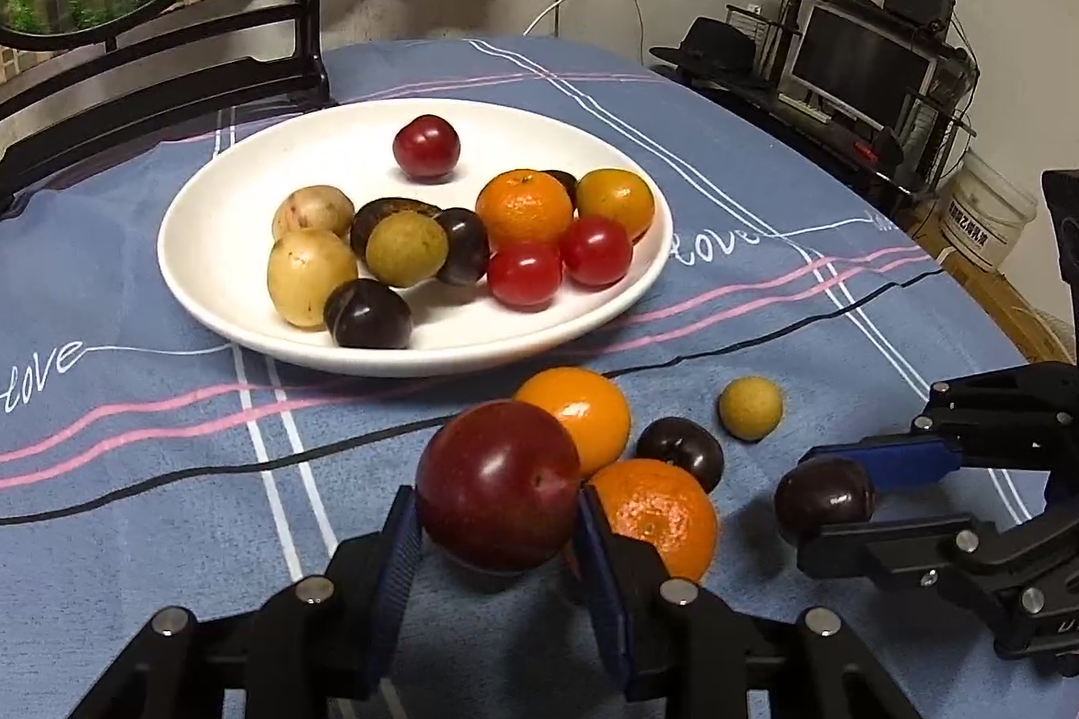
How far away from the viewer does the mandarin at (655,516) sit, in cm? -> About 12.1 centimetres
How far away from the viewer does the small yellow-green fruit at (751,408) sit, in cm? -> About 16.7 centimetres
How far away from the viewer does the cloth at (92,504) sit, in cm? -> About 12.8 centimetres
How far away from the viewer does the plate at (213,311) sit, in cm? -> About 16.1 centimetres
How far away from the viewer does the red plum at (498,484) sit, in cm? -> About 9.9 centimetres
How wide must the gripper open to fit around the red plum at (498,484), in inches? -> About 1.4 inches
